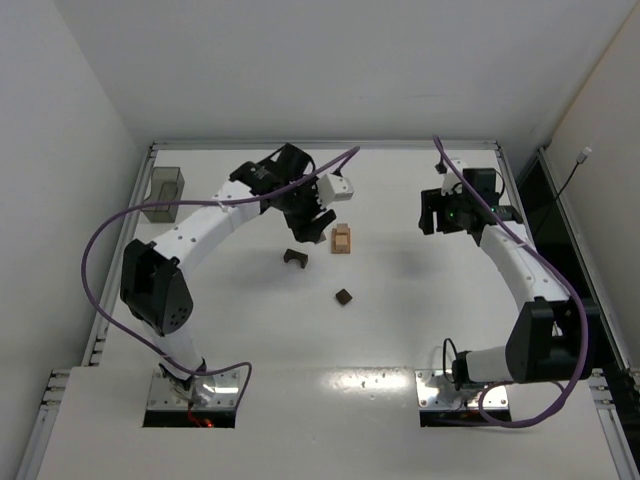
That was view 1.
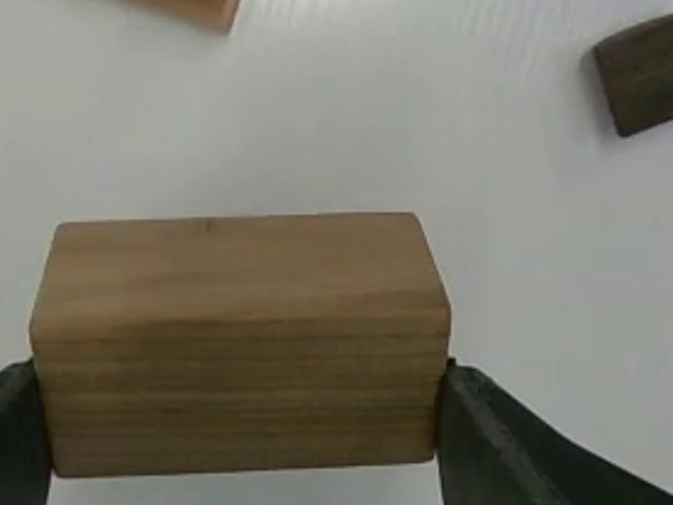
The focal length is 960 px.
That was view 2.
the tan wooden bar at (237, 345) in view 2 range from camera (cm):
13.7
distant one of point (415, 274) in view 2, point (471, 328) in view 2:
point (471, 328) in view 2
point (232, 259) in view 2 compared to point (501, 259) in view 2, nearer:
point (232, 259) in view 2
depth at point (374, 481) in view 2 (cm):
34.1
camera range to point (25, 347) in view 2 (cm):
32.7
